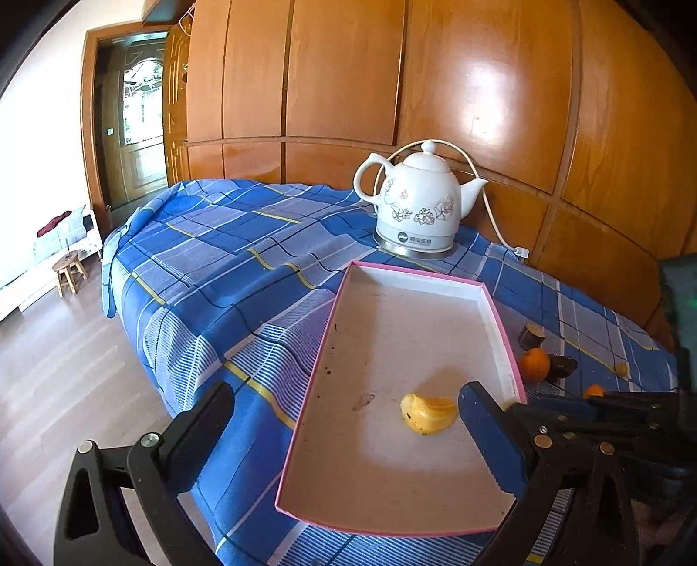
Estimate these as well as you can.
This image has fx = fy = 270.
Estimate depth: the wedge at [429, 414].
[A] 10cm [B] 18cm
B
Estimate depth: point [363, 107].
[A] 54cm [B] 87cm
A
Estimate depth: point [407, 229].
[A] 69cm [B] 42cm
B
Estimate depth: point [360, 245].
[A] 46cm [B] 23cm [C] 65cm [D] 33cm
A
Estimate depth: the kettle at [418, 209].
[A] 9cm [B] 39cm [C] 19cm [D] 82cm
B
Estimate depth: point [384, 259].
[A] 43cm [B] 87cm
A
Depth-wise, point [428, 205] or point [309, 423]: which comes first?
[A] point [309, 423] [B] point [428, 205]
A
Estimate depth: point [535, 186].
[A] 9cm [B] 89cm [C] 41cm [D] 19cm
C
